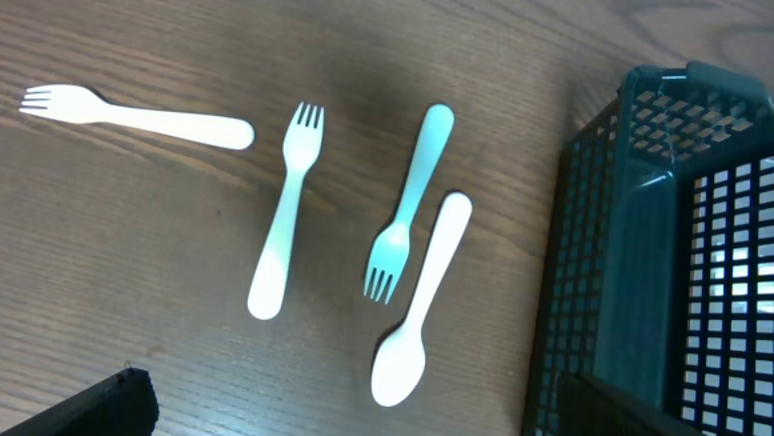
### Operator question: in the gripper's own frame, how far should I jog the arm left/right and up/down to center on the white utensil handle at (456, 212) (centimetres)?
right: 7.8 cm, down: 5.0 cm

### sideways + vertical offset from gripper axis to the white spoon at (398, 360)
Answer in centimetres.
right: 3.3 cm, down: 13.0 cm

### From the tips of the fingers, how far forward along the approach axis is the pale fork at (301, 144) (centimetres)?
roughly 24.0 cm

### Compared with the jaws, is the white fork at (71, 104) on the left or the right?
left

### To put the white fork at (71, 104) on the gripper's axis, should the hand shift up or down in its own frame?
up

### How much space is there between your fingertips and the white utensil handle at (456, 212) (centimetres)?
roughly 24.4 cm

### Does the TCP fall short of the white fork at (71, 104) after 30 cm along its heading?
nope

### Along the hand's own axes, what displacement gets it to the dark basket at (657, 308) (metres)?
right: 0.234 m, down: 0.119 m, forward: 0.201 m

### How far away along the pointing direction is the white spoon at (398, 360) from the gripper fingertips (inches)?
roughly 6.2 in

